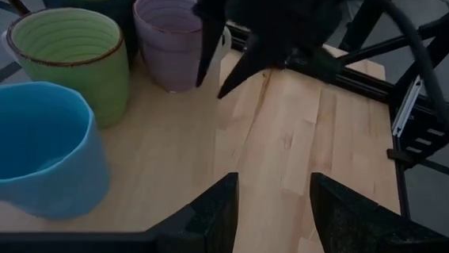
Seen from the wrist camera, if a straight sideways move brings the gripper against the purple mug seen at 170,36, which side of the purple mug seen at 170,36, left or right, stays untouched? Answer in JSON.
=> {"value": "left"}
If someone at the camera is told to take the leftmost of the two, which do they pick, the purple mug seen at 170,36 or the green mug seen at 72,55? Answer in JSON.
=> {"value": "the green mug"}
